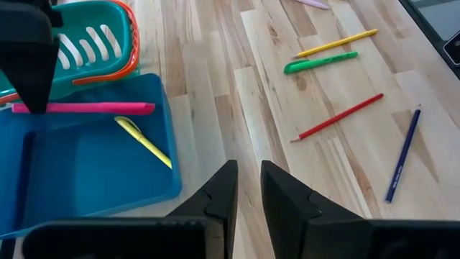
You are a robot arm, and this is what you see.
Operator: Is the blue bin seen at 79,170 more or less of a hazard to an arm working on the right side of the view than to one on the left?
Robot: less
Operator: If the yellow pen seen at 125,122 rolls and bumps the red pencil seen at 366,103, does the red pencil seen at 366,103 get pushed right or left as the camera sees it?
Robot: right
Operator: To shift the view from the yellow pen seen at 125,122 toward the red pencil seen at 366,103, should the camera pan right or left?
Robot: right
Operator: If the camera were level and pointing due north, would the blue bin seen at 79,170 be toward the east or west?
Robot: west
